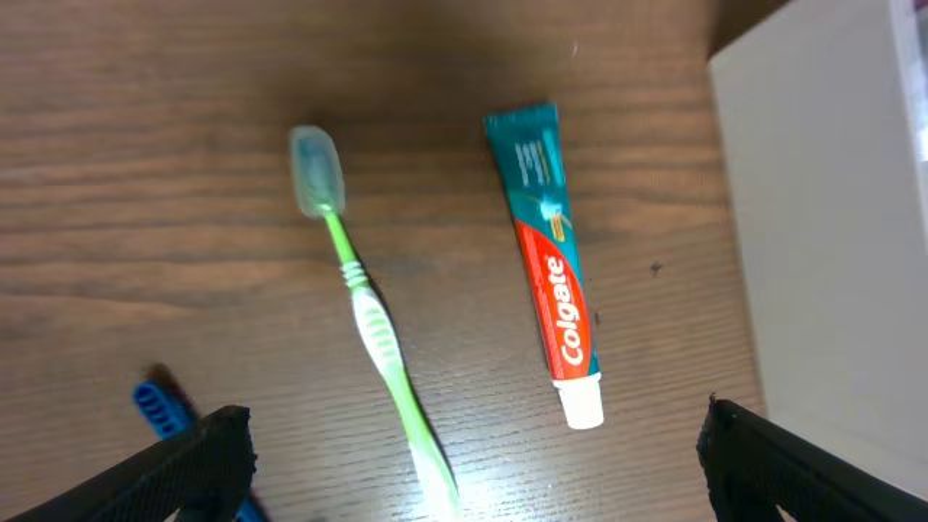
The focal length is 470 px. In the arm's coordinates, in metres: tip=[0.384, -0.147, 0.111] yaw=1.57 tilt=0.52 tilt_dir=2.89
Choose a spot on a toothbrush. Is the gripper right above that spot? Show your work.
Toothbrush: pixel (313, 157)
Spot straight below the gripper: (428, 347)
Gap right in the picture ≈ -0.048 m
Gap up in the picture ≈ 0.079 m
Picture right, in the arm's axes = (cos(yaw), sin(yaw)) = (cos(1.57), sin(1.57)) = (0.001, 1.000)
Picture up, in the arm's axes = (-sin(yaw), cos(yaw)) = (-1.000, 0.001)
Move = gap right · picture right + gap up · picture up = -0.048 · (0.001, 1.000) + 0.079 · (-1.000, 0.001) = (-0.079, -0.048) m
Goal = tip + move = (0.384, -0.147) + (-0.079, -0.048) = (0.305, -0.195) m
Length of the move = √((-0.079)² + (-0.048)²) = 0.092 m
Lined up (within 0.02 m)? 0.092 ≥ 0.02, so no
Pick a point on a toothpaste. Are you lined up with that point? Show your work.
Toothpaste: pixel (519, 129)
Spot straight below the gripper: (428, 347)
Gap right in the picture ≈ 0.039 m
Gap up in the picture ≈ 0.098 m
Picture right, in the arm's axes = (cos(yaw), sin(yaw)) = (cos(1.57), sin(1.57)) = (0.001, 1.000)
Picture up, in the arm's axes = (-sin(yaw), cos(yaw)) = (-1.000, 0.001)
Move = gap right · picture right + gap up · picture up = 0.039 · (0.001, 1.000) + 0.098 · (-1.000, 0.001) = (-0.098, 0.039) m
Goal = tip + move = (0.384, -0.147) + (-0.098, 0.039) = (0.286, -0.108) m
Length of the move = √((-0.098)² + 0.039²) = 0.105 m
Lined up (within 0.02 m)? 0.105 ≥ 0.02, so no
